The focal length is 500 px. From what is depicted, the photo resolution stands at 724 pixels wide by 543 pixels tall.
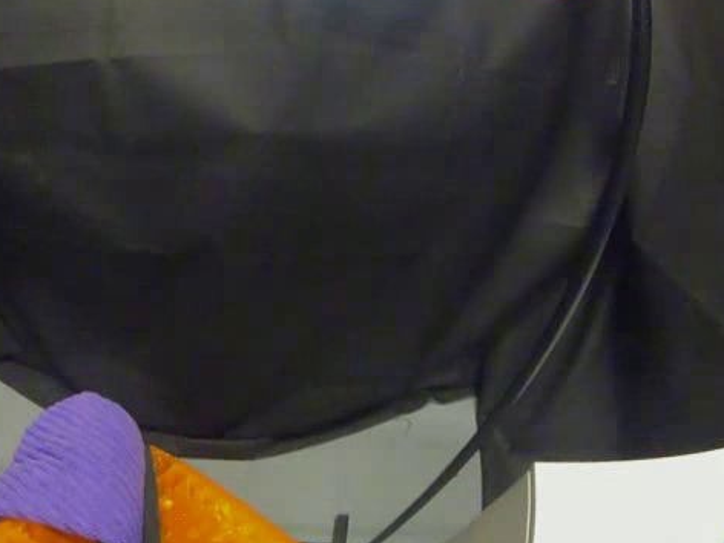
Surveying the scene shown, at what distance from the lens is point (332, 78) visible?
724 mm

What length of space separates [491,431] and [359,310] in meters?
0.527

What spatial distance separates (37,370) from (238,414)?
1.552 ft

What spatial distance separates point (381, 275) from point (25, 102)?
74.0 cm

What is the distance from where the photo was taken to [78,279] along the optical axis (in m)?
0.753

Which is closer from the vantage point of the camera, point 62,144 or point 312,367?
point 62,144

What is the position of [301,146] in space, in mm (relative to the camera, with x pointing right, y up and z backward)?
(-87, 217, -742)

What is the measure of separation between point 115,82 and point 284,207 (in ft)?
1.184

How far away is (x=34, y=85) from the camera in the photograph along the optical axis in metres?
0.629

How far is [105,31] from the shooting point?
0.628 meters

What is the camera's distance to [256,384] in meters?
1.011

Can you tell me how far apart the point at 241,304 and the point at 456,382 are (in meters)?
0.737

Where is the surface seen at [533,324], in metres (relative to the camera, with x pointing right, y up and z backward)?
(0.446, -0.150, -1.180)

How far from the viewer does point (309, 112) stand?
73.2 centimetres

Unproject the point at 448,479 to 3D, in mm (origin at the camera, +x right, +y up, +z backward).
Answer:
(128, -265, -528)

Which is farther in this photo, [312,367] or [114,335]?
[312,367]

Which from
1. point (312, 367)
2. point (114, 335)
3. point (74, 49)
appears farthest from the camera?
point (312, 367)

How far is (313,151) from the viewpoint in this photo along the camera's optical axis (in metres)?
0.751

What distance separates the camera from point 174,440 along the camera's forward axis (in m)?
1.047

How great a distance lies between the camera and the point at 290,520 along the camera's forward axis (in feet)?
3.362

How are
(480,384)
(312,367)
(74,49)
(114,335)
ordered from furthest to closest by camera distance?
(480,384), (312,367), (114,335), (74,49)

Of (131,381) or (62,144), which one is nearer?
(62,144)

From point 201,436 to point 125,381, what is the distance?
0.958 ft
